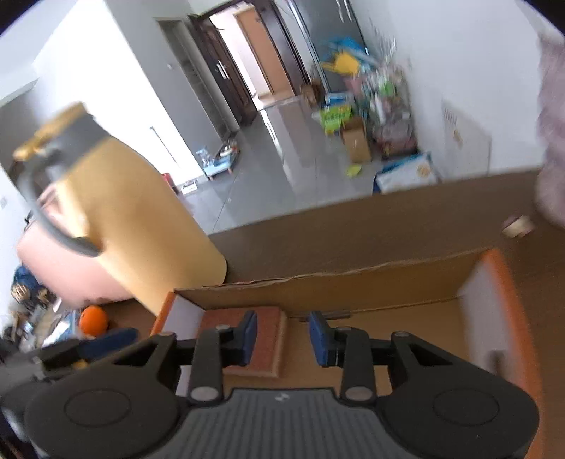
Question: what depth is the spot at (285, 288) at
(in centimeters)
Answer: 25

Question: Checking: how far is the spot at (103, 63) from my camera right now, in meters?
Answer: 1.59

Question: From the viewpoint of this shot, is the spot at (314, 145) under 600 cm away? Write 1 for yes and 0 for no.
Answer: 1

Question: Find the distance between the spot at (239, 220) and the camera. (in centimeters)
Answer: 198

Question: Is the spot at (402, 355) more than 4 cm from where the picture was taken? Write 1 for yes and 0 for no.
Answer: 1

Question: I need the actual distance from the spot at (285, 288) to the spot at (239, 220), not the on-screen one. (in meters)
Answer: 1.79

